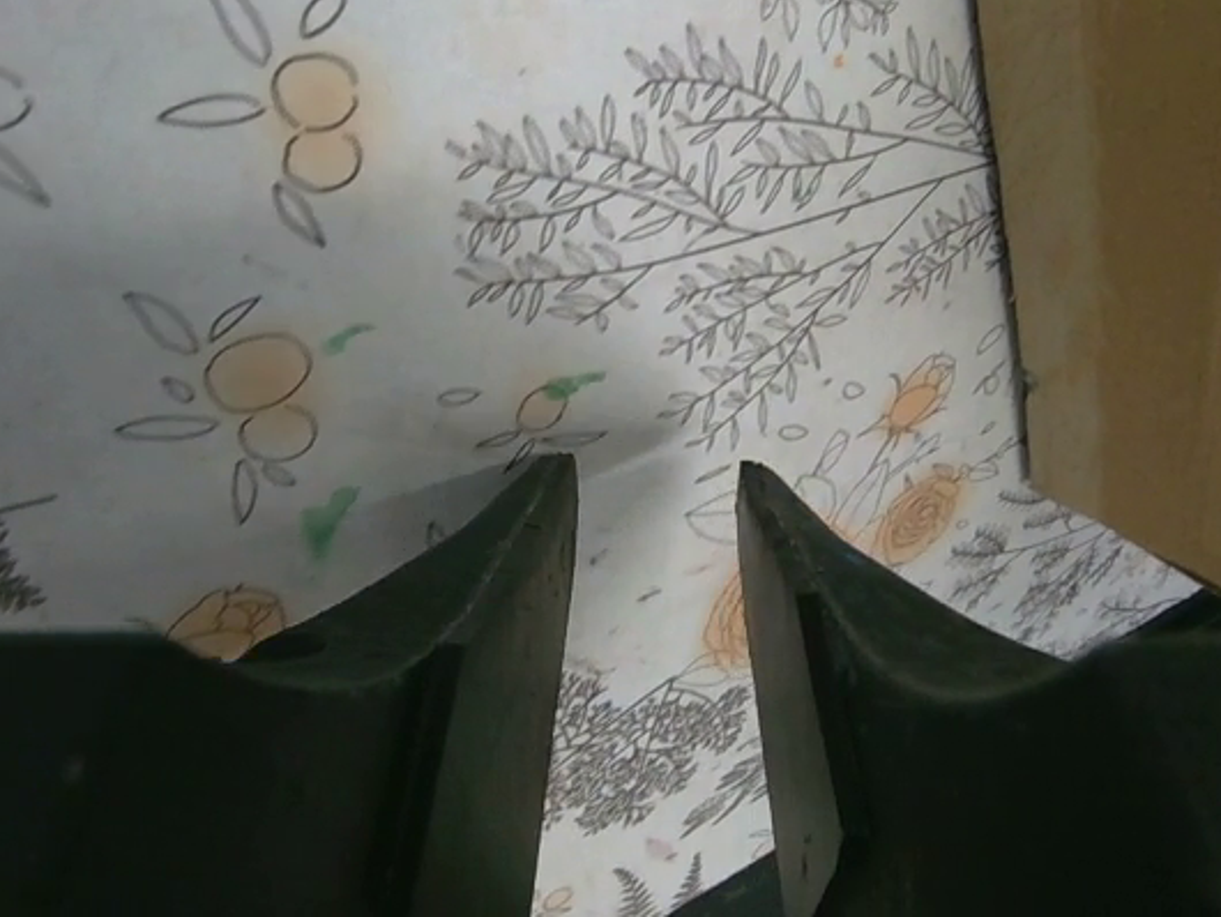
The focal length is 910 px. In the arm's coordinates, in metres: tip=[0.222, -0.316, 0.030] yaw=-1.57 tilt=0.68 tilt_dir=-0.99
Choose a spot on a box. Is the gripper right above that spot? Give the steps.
Box: pixel (1189, 157)
Going straight down, the gripper lands at: (623, 451)
Offset right in the picture ≈ 0.072 m
Offset up in the picture ≈ 0.052 m
Picture right, in the arm's axes = (cos(yaw), sin(yaw)) = (cos(-1.57), sin(-1.57)) = (0.001, -1.000)
Picture up, in the arm's axes = (-sin(yaw), cos(yaw)) = (1.000, 0.001)
Move = offset right × picture right + offset up × picture up = 0.072 × (0.001, -1.000) + 0.052 × (1.000, 0.001) = (0.052, -0.072) m
Target = tip + move = (0.222, -0.316) + (0.052, -0.072) = (0.274, -0.388) m
Length of the move = √(0.052² + (-0.072)²) = 0.089 m
Lined up (within 0.02 m)? 0.089 ≥ 0.02, so no
